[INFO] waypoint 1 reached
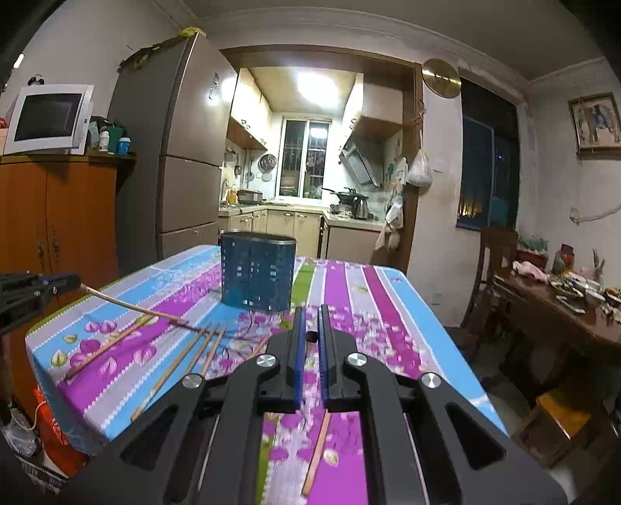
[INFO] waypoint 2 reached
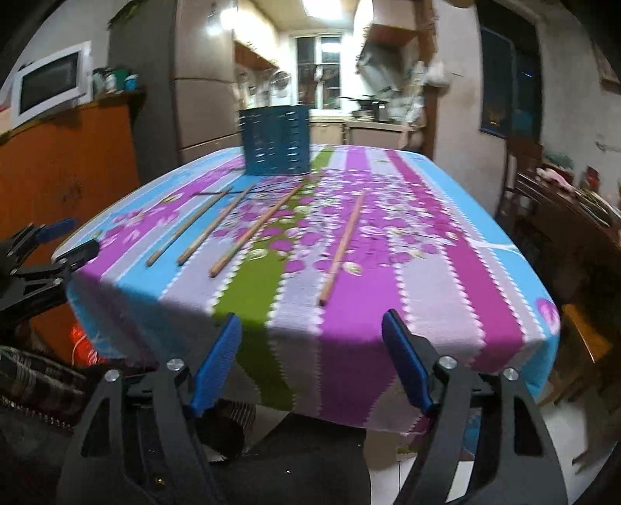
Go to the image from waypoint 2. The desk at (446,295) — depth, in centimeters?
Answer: 17
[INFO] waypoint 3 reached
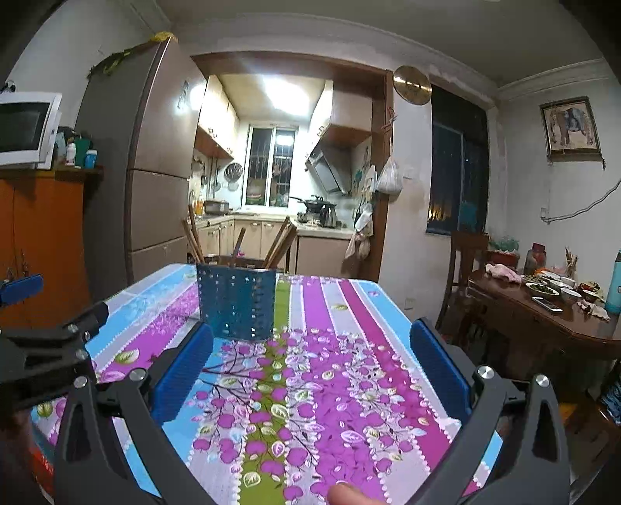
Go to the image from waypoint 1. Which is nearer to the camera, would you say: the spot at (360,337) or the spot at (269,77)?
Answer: spot at (360,337)
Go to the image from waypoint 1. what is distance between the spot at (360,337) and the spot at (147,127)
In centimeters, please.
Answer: 123
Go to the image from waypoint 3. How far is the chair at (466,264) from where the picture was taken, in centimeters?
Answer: 172
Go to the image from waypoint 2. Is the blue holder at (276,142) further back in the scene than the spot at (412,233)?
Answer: Yes.
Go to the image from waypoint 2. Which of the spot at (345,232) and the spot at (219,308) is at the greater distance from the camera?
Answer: spot at (345,232)
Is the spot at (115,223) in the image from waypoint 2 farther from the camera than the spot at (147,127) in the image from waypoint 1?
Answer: No.
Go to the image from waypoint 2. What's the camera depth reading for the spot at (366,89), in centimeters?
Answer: 285
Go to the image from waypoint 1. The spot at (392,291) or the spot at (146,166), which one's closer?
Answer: spot at (392,291)
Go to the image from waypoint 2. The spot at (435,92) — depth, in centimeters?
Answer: 113
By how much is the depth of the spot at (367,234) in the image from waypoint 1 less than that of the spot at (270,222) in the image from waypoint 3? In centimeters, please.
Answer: 139
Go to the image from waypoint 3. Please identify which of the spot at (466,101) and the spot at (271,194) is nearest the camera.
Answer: spot at (466,101)
